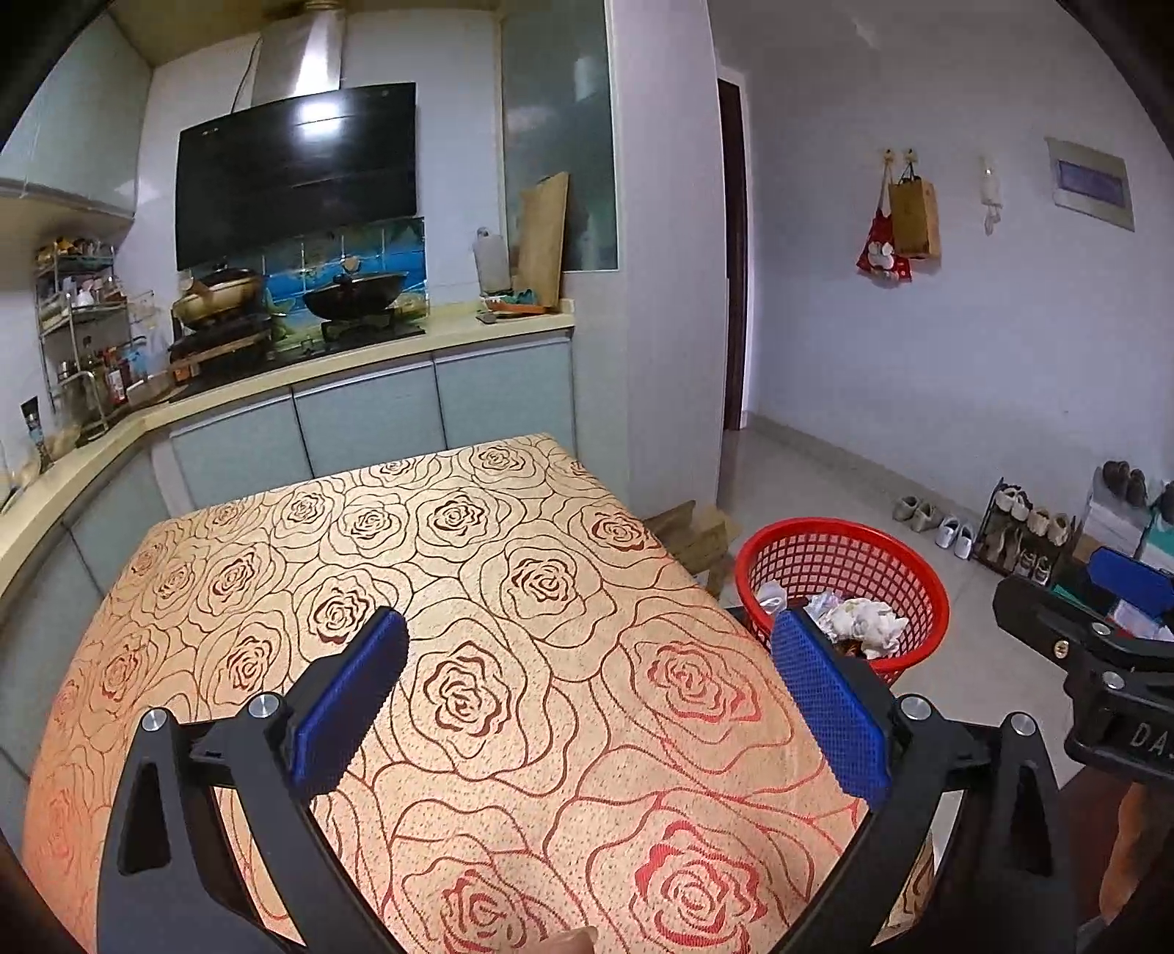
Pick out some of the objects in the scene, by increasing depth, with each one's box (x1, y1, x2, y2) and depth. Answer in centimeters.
1. red plastic basket: [735, 518, 949, 685], 43.7 cm
2. black wok: [305, 273, 406, 321], 99.4 cm
3. wooden cutting board: [514, 172, 569, 308], 110.8 cm
4. shoe: [954, 523, 976, 560], 128.3 cm
5. shoe: [936, 516, 961, 550], 134.7 cm
6. red bag: [857, 150, 912, 283], 142.2 cm
7. shoe: [909, 500, 943, 533], 147.0 cm
8. shoe: [893, 496, 921, 522], 153.2 cm

